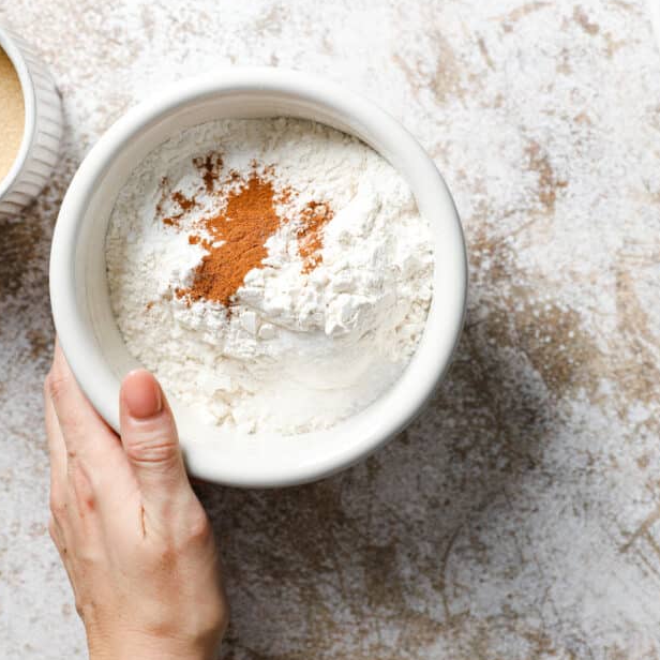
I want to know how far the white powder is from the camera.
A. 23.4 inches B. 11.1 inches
A.
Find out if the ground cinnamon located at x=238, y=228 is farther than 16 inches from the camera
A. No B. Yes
B.
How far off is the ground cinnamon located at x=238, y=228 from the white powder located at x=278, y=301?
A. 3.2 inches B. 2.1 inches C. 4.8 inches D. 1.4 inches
D.
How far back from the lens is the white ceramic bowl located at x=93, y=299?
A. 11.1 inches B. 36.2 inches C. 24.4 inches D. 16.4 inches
C.
